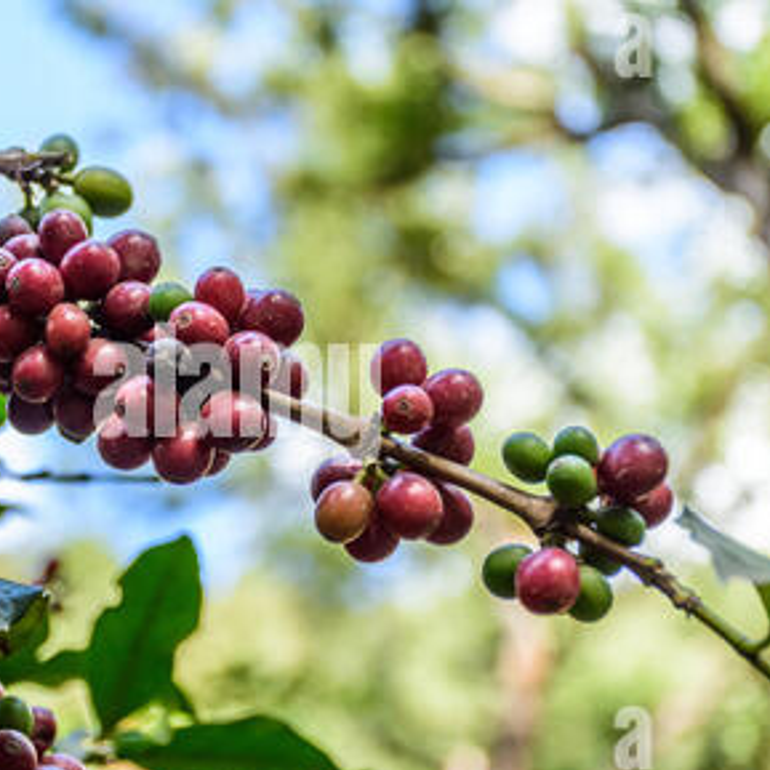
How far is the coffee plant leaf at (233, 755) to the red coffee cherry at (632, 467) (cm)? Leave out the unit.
15.8
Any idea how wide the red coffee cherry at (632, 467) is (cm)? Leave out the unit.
1.4
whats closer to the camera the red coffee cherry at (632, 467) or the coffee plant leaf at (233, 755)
red coffee cherry
